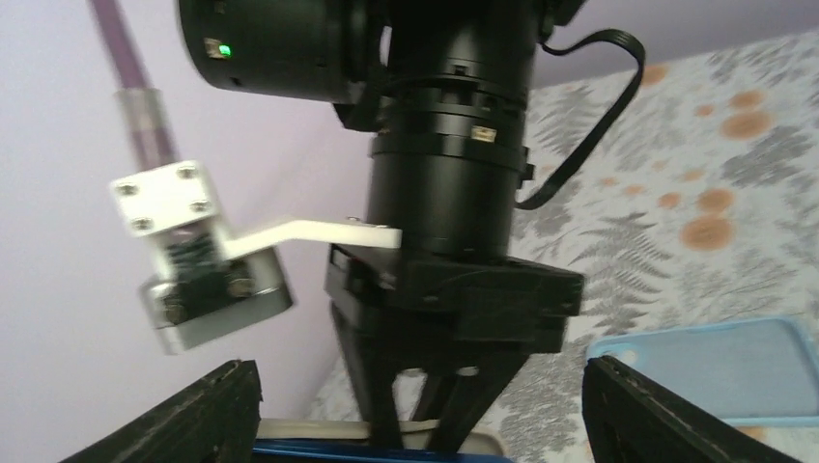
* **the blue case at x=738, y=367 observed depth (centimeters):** 31.2
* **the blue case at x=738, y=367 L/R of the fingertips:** right
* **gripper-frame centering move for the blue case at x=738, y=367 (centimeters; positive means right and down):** [24.3, 15.4]
